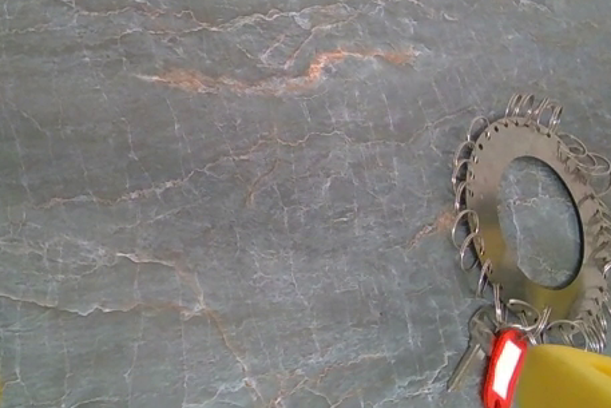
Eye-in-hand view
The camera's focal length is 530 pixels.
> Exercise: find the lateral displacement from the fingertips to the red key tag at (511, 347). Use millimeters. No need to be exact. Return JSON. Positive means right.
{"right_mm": 142}
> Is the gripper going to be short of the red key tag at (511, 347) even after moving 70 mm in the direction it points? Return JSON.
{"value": true}
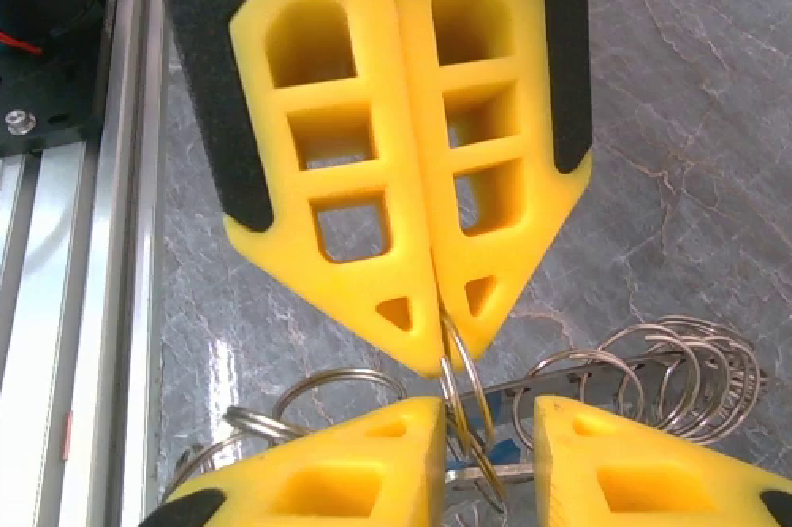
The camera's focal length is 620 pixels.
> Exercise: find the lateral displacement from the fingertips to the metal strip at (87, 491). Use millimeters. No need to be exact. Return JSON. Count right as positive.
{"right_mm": -151}
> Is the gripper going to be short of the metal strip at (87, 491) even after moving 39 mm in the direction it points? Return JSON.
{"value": true}
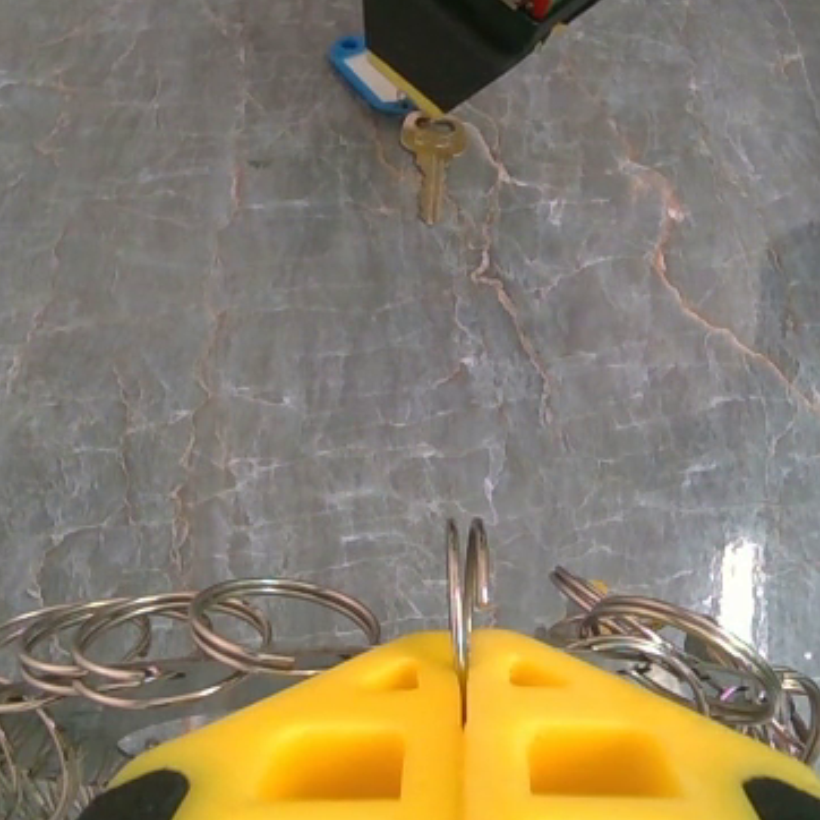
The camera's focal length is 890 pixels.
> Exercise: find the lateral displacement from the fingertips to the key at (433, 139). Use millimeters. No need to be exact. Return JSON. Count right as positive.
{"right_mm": -12}
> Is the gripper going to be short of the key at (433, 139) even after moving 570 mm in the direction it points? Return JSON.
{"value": false}
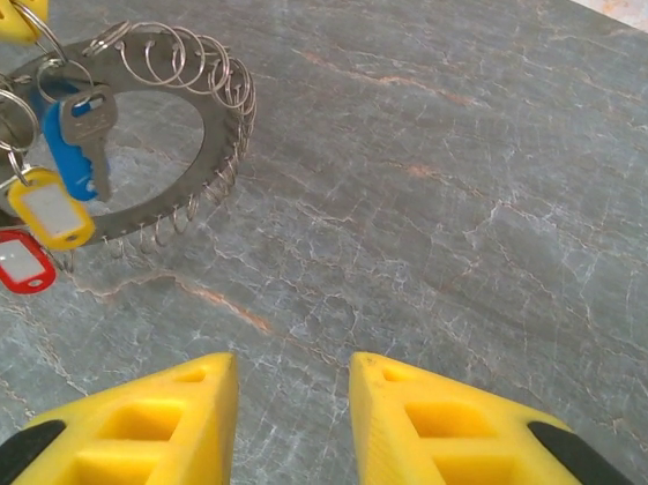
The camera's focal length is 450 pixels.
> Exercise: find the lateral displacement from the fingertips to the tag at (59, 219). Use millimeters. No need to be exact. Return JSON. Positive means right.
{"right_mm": -99}
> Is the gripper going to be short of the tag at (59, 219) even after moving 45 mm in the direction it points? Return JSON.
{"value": true}
